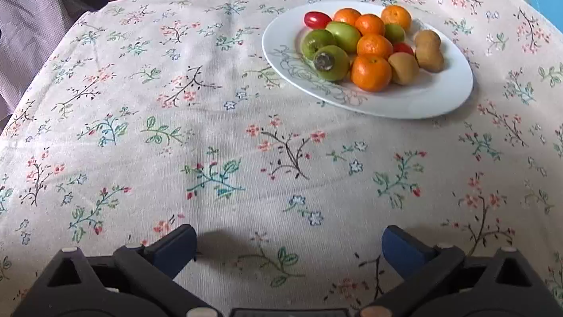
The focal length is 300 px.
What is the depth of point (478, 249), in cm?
14.7
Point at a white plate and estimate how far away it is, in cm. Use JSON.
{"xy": [434, 94], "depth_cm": 22.5}
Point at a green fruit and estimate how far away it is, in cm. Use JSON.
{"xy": [331, 62], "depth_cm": 20.8}
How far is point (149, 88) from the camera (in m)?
0.243
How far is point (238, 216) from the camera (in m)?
0.167
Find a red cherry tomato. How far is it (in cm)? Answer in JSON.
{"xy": [313, 19], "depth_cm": 27.9}
